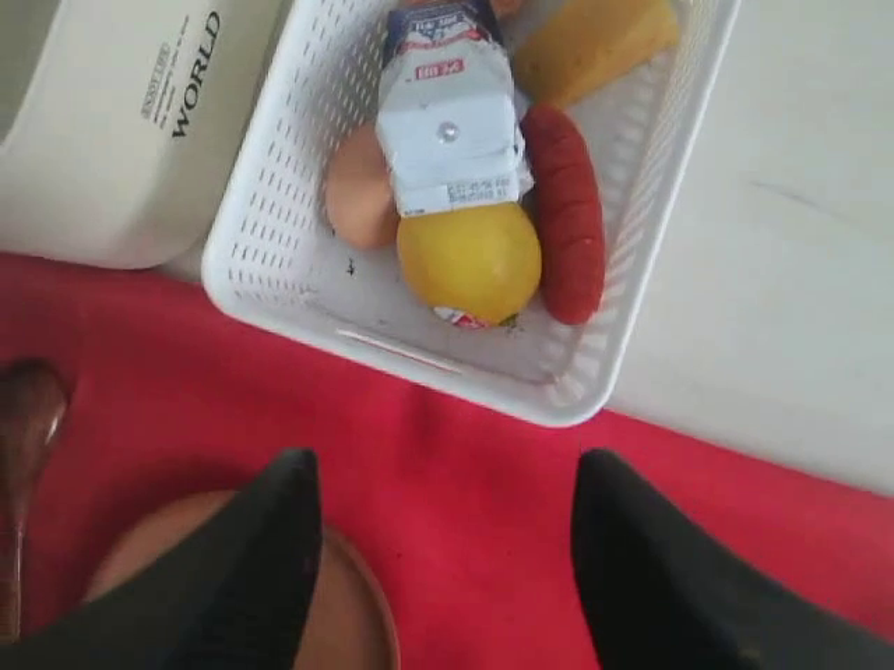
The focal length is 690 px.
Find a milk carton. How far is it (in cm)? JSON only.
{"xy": [451, 140], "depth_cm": 22.8}
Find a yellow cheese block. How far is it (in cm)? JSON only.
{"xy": [591, 42], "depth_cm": 28.4}
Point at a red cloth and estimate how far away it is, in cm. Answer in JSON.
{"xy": [451, 492], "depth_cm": 30.2}
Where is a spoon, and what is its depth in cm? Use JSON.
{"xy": [32, 391], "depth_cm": 32.9}
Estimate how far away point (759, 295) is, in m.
0.299
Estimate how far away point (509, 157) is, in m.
0.235
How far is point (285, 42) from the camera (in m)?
0.241
